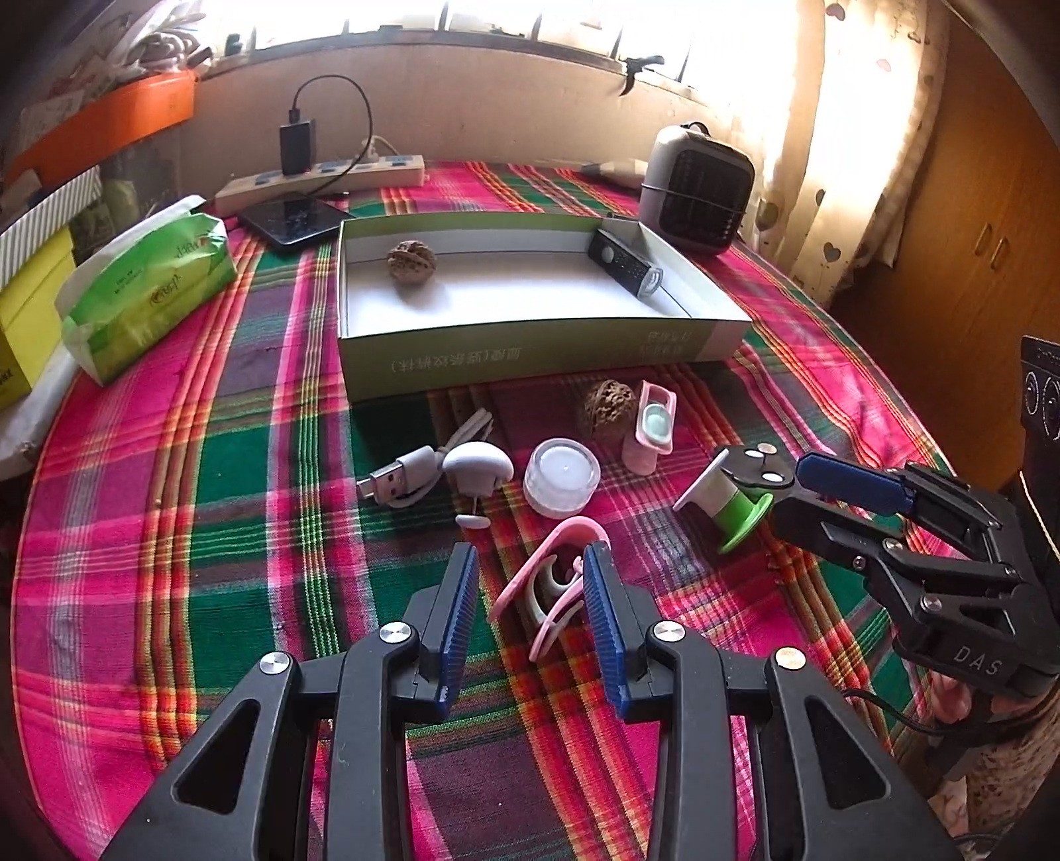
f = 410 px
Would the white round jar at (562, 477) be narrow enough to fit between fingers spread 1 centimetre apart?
No.
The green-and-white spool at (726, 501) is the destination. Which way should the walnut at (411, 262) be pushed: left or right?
Right.
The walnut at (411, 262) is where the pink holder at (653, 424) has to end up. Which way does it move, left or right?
Left.
